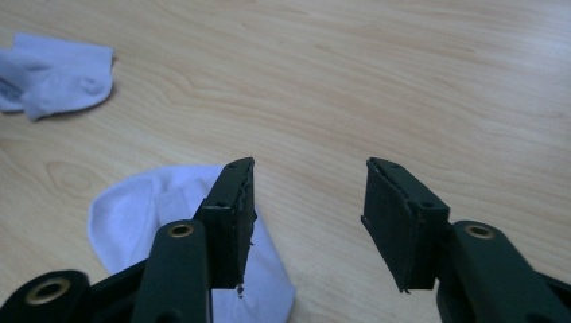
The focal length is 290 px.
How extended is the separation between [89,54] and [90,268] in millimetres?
212

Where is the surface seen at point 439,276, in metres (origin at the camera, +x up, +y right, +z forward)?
(-0.029, 0.038, 0.072)

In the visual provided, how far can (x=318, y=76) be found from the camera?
0.870 feet

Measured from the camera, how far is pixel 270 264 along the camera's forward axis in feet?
0.532

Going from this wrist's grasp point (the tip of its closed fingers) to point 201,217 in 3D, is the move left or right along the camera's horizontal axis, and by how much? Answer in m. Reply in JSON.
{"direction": "left", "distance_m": 0.030}

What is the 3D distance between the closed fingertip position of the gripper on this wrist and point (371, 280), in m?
0.085

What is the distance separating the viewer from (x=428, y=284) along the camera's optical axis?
0.247 feet

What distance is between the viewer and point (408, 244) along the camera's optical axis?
0.073 metres

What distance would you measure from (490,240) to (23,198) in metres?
0.263

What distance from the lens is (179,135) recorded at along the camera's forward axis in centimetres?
22.9

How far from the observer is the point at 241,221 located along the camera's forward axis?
0.081m

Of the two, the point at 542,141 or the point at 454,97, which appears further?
the point at 454,97

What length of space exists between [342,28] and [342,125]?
140mm

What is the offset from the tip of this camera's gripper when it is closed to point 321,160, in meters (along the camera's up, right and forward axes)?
(0.007, 0.017, 0.097)

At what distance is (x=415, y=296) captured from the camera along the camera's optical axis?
0.505ft

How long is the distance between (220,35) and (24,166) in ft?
0.685

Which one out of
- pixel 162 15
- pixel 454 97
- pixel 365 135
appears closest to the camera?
pixel 365 135

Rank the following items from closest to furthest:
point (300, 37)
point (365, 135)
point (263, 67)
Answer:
point (365, 135) → point (263, 67) → point (300, 37)

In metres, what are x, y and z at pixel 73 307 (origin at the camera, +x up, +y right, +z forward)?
(-0.025, -0.036, 0.050)

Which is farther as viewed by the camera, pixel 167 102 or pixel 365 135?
pixel 167 102

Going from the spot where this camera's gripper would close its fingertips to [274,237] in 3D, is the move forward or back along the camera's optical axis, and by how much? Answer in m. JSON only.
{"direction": "forward", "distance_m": 0.064}

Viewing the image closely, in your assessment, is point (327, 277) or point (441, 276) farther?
point (327, 277)

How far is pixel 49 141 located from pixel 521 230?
0.337 m

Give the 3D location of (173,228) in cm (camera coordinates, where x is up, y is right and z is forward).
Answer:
(-1.6, -2.7, 7.0)

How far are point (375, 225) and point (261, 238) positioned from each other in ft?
0.302

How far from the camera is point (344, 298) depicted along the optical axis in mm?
155

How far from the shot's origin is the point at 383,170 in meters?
0.092
